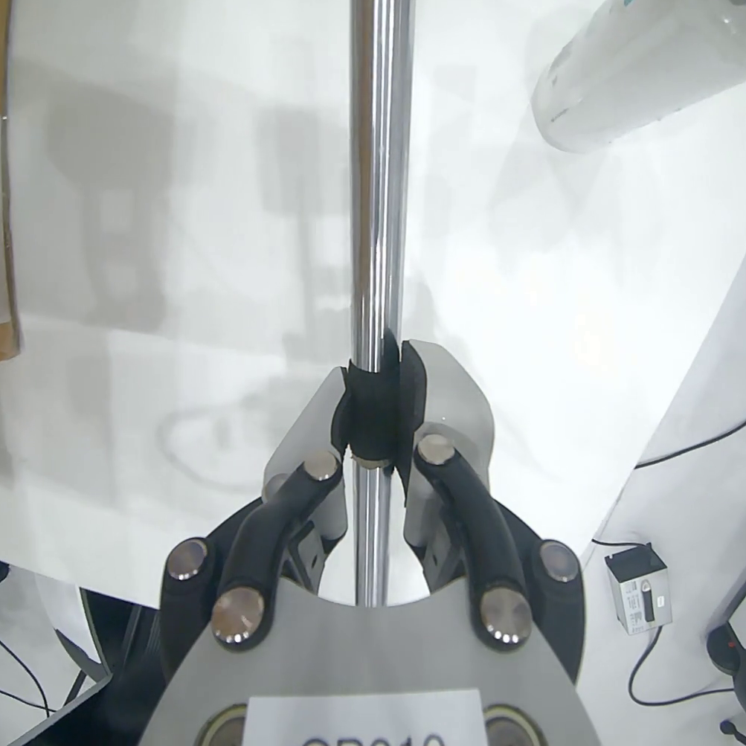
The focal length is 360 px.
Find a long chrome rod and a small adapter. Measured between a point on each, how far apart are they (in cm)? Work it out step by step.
Long chrome rod: pixel (378, 182), depth ≈ 9.5 cm
Small adapter: pixel (638, 601), depth ≈ 84.4 cm
Difference across the image ≈ 89.8 cm
Depth difference = 84.4 − 9.5 = 74.9 cm
Distance = √(difference across the image² + depth difference²) = √(89.8² + 74.9²) = 116.9 cm
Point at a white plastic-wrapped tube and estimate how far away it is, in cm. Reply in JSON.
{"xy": [668, 51], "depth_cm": 7.5}
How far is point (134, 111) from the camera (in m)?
0.154
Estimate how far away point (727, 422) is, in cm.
79.9
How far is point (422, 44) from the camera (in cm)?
14.3
